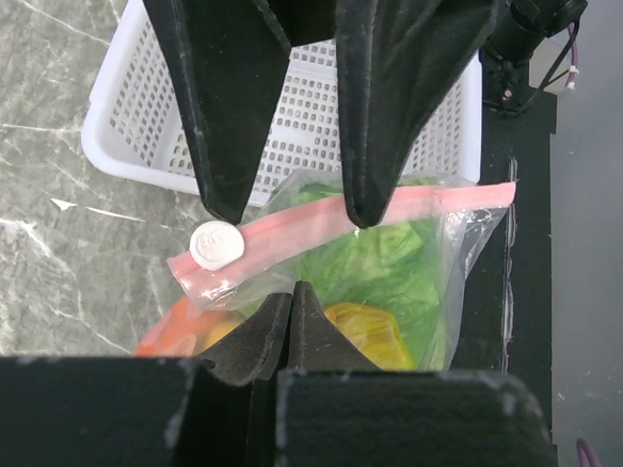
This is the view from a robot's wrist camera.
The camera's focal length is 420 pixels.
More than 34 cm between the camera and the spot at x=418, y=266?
no
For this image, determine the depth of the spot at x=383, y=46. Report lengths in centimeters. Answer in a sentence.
From the viewpoint of this photo, the spot at x=383, y=46 is 10 cm away.
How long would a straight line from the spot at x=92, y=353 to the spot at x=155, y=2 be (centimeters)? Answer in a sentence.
In the real scene, the spot at x=92, y=353 and the spot at x=155, y=2 are separated by 37 cm, point to point.
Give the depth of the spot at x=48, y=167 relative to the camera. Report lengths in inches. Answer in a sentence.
Looking through the camera, the spot at x=48, y=167 is about 17 in away.
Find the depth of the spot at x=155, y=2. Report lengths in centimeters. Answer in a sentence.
The camera is separated from the spot at x=155, y=2 by 11 cm.
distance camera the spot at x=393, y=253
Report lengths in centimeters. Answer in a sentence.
The spot at x=393, y=253 lies at roughly 19 cm from the camera.
